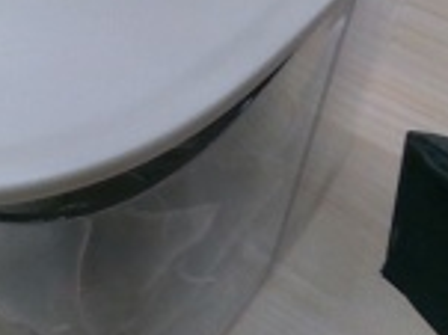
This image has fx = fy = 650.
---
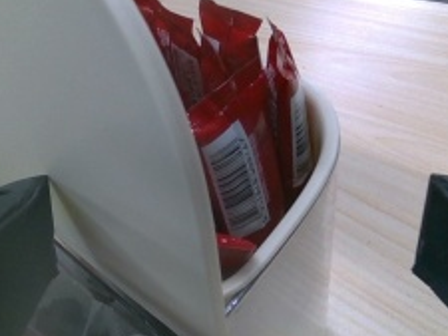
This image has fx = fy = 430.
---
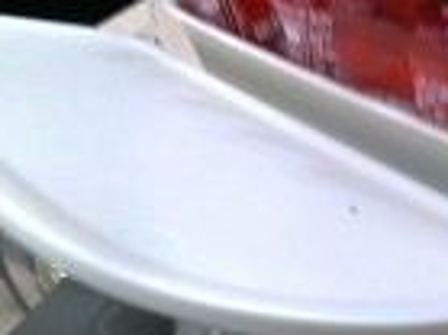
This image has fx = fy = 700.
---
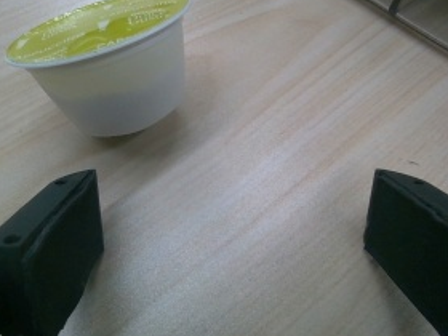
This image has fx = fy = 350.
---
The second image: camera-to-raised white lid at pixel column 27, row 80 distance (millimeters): 67
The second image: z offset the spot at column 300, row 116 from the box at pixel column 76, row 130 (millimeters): 45
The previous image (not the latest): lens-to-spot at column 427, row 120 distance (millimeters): 141
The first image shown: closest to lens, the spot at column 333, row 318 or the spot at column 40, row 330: spot at column 40, row 330
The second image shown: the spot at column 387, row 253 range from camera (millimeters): 235
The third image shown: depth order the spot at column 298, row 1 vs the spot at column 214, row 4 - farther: spot at column 214, row 4
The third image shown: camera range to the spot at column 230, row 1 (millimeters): 193
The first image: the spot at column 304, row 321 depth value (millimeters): 201
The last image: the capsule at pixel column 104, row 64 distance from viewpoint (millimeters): 82
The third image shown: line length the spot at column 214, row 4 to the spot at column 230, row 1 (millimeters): 9
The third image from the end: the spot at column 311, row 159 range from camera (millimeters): 124
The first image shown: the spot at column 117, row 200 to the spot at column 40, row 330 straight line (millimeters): 48
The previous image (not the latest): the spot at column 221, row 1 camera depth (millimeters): 197
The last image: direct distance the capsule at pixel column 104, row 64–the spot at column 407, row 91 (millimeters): 113
